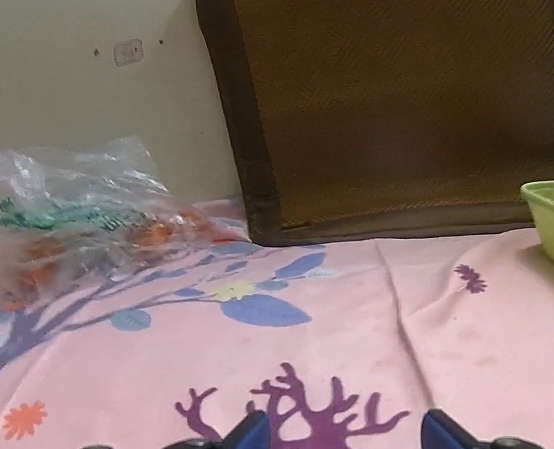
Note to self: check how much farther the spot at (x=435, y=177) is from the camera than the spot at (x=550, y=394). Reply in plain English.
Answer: My estimate is 0.279m.
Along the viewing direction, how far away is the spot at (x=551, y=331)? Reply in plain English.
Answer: 0.214m, roughly.
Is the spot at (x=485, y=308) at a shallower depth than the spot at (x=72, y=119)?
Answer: Yes.
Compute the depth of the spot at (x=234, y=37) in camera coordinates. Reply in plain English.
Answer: I'd say 0.435m.
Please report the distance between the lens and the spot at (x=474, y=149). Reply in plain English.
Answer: About 0.435m from the camera.
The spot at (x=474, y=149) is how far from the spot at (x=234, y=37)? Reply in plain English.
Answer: Straight line: 0.268m.
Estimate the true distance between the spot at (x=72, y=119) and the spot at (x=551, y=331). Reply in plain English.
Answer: roughly 0.508m
